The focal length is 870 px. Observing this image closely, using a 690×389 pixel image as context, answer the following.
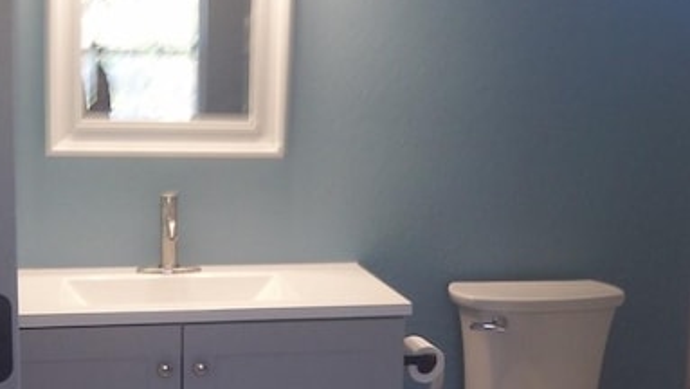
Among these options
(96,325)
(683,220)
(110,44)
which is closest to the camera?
(96,325)

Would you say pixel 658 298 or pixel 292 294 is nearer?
pixel 292 294

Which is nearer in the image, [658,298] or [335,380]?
[335,380]

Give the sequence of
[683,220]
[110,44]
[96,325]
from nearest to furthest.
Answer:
[96,325] → [110,44] → [683,220]

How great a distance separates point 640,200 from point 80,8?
1.47 metres

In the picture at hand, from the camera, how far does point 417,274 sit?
217 centimetres

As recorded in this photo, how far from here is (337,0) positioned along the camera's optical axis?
6.71ft

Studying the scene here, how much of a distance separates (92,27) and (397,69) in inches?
28.0

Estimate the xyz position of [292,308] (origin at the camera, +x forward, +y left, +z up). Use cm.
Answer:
(166, 10, -22)

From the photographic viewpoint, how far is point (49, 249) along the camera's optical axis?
198 centimetres

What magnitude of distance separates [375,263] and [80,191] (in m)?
0.72

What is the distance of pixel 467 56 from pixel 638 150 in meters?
0.53

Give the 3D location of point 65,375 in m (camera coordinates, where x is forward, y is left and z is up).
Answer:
(1.60, 0.52, -0.34)

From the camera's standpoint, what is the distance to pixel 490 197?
7.19 feet

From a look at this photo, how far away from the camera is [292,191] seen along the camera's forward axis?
6.84ft

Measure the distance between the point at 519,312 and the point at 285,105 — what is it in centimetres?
74

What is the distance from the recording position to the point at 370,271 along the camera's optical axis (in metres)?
2.14

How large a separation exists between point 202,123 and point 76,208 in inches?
13.6

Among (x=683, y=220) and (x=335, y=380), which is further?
(x=683, y=220)

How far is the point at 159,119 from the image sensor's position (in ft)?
6.54

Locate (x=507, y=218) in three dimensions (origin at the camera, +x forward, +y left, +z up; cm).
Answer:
(221, -41, -6)

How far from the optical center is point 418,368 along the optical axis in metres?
1.87

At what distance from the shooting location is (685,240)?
2.32 metres
